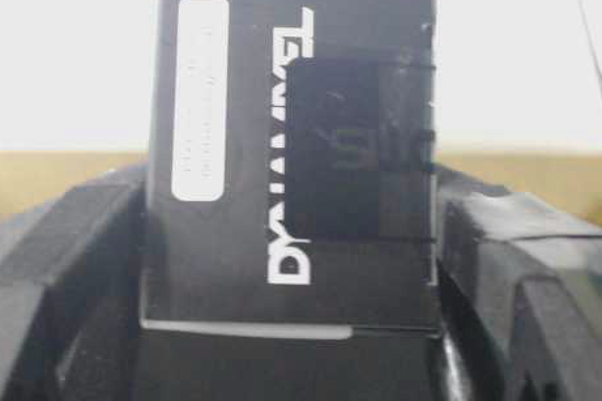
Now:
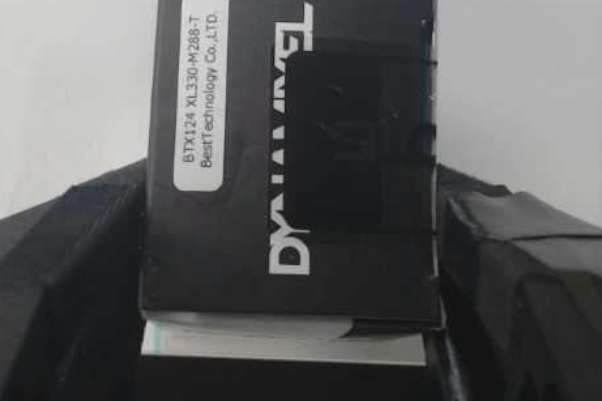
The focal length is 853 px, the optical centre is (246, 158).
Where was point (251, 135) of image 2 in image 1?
moved
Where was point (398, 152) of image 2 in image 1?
moved
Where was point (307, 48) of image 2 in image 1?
moved
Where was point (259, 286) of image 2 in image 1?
moved
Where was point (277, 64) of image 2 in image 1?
moved
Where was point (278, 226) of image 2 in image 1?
moved
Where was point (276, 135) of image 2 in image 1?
moved
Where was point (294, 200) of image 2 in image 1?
moved
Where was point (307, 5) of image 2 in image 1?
moved
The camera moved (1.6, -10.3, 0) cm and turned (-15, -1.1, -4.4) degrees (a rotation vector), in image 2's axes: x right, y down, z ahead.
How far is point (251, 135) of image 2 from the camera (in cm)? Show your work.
In image 1: it moved, so can't triangulate
Depth by eye ≈ 13.0 cm
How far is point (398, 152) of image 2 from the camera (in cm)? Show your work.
In image 1: it moved, so can't triangulate
Depth by eye ≈ 12.8 cm
